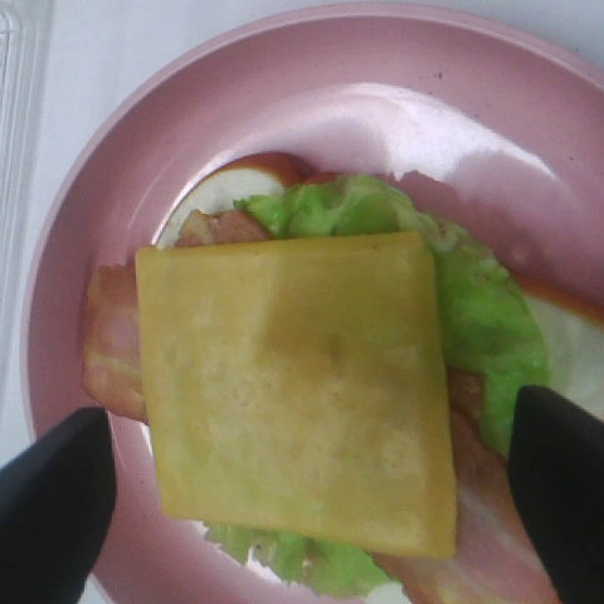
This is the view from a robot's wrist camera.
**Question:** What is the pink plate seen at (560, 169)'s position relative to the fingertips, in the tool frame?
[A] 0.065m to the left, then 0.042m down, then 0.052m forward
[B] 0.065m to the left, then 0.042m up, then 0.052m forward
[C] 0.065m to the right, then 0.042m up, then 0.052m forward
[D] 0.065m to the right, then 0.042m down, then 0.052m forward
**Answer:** C

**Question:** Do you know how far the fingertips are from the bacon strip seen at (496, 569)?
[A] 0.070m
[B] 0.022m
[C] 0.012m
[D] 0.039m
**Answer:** A

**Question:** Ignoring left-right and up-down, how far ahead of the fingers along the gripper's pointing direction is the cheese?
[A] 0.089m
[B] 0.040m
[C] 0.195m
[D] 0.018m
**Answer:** B

